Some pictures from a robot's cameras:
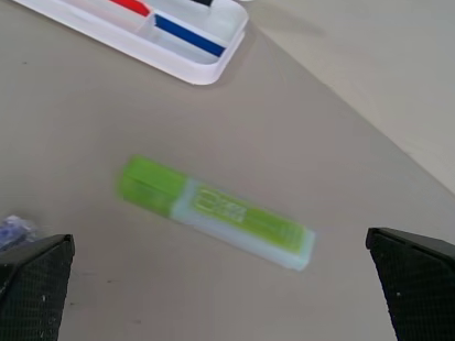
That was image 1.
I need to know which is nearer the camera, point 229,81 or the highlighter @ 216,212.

highlighter @ 216,212

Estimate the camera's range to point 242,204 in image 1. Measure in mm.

229

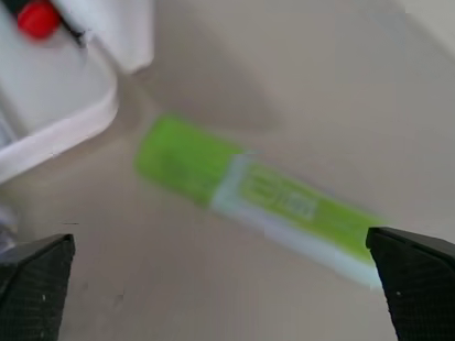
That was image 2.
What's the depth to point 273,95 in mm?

196

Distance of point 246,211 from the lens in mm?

158

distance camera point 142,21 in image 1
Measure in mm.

284

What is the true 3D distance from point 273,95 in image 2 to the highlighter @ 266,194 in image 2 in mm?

56

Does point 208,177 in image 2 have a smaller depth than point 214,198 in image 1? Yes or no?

Yes

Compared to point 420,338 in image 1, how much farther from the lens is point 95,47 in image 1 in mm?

191

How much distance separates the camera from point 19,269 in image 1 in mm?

69

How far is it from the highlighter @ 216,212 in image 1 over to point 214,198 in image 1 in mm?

8

